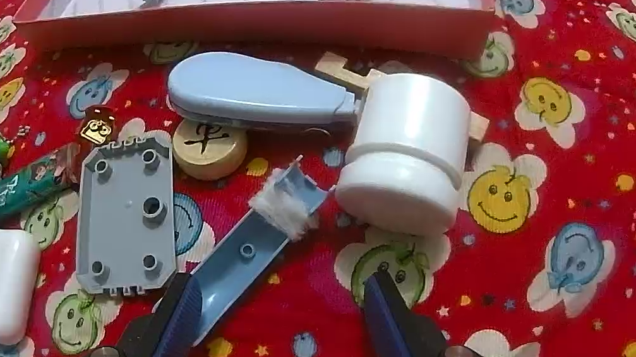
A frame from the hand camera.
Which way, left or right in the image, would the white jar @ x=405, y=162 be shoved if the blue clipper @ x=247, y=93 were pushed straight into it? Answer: right
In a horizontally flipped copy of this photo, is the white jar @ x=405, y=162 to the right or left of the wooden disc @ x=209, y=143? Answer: left
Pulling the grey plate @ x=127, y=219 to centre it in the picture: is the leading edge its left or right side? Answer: right
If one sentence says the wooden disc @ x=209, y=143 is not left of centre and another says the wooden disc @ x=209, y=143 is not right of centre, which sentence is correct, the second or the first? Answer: the second
